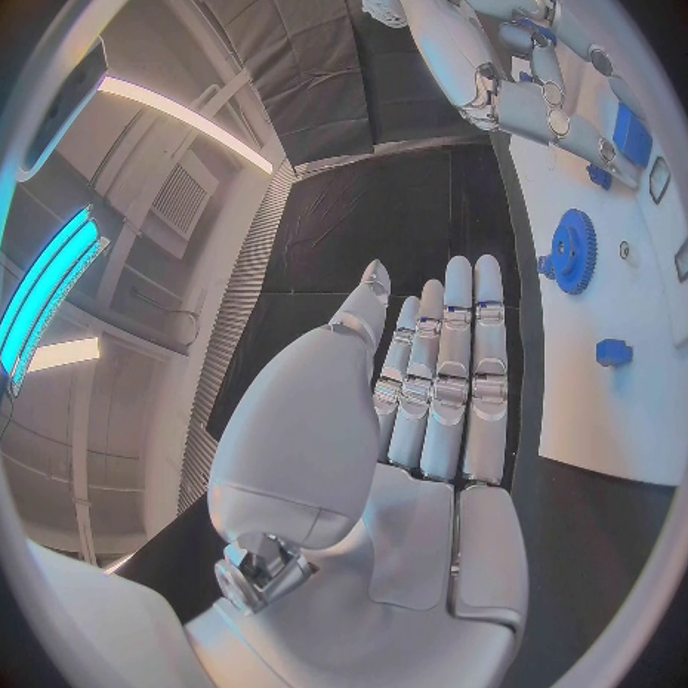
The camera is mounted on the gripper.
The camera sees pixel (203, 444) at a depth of 46.8in.
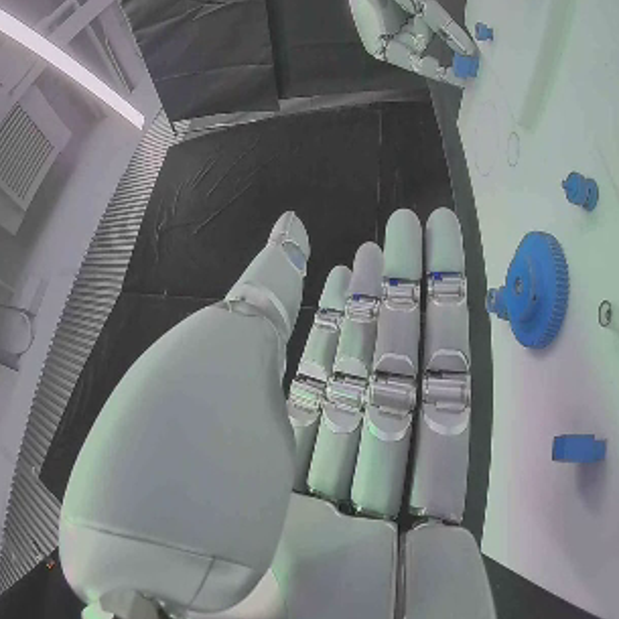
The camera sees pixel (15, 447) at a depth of 35.4in.
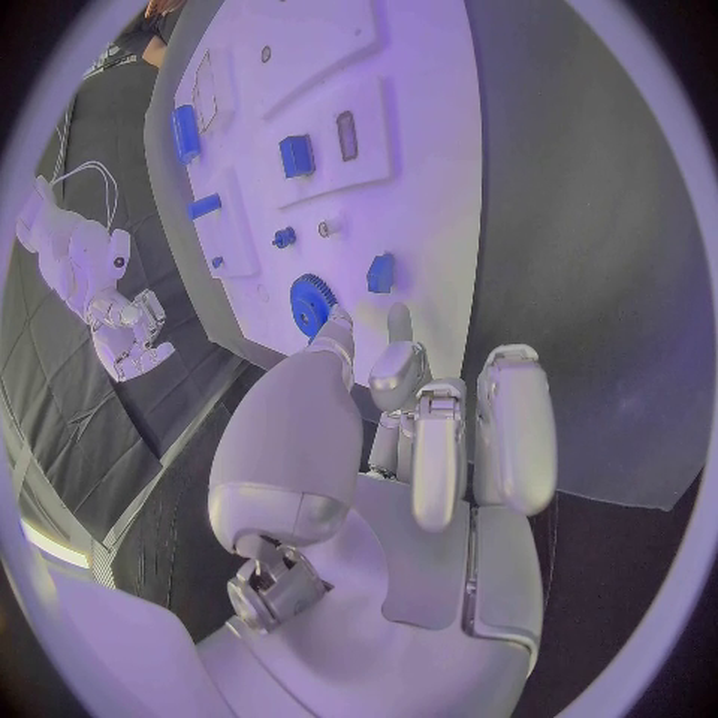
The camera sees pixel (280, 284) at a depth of 8.6in.
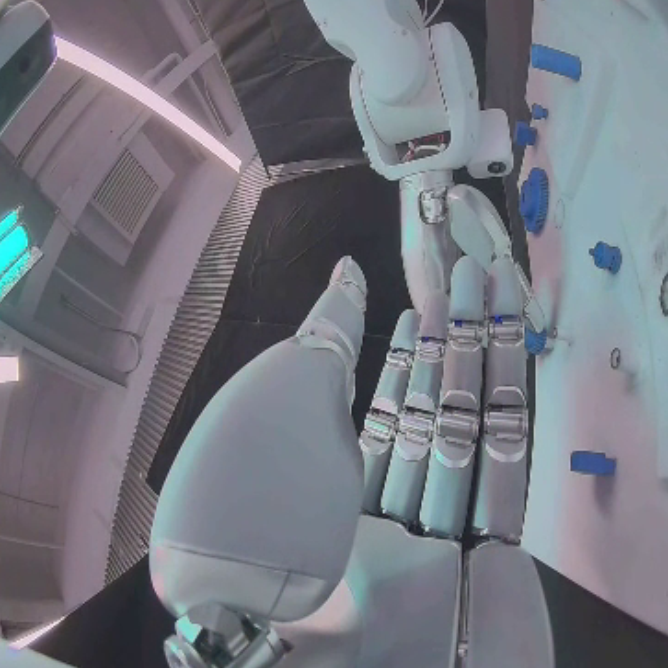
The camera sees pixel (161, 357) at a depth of 56.1in.
